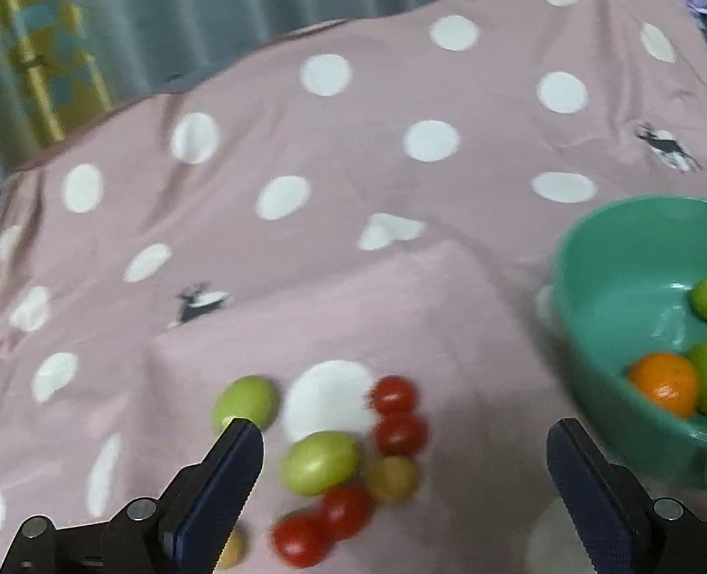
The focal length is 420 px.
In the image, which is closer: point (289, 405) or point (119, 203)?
point (289, 405)

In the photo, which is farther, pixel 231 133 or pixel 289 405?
pixel 231 133

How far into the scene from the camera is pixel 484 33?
520mm

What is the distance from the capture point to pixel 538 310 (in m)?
0.28

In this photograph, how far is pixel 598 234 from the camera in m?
0.24

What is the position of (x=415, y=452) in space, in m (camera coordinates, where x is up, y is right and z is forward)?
(-0.094, 0.033, 0.223)

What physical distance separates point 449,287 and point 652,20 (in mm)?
555

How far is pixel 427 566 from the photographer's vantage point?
17.6 cm

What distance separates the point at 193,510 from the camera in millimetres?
71

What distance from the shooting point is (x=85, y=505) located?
24.8 cm

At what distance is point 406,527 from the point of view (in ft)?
0.65

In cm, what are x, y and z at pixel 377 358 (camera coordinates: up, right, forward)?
(-5.0, 1.6, 29.4)

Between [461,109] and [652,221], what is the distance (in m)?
0.35

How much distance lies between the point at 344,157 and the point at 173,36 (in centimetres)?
63.2

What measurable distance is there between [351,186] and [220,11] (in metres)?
0.66

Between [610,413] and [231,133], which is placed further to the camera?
[231,133]

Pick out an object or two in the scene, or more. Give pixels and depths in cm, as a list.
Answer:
- loose green fruit [320,462]: 21.4 cm

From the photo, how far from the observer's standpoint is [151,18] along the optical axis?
0.73 meters
